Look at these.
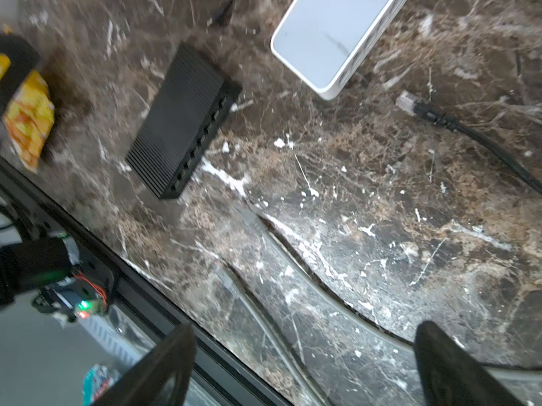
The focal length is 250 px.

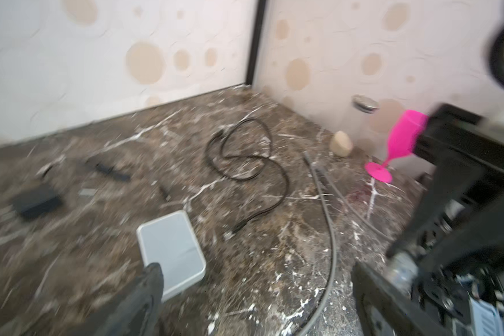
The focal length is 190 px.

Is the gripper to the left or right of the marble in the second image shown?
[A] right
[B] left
[A]
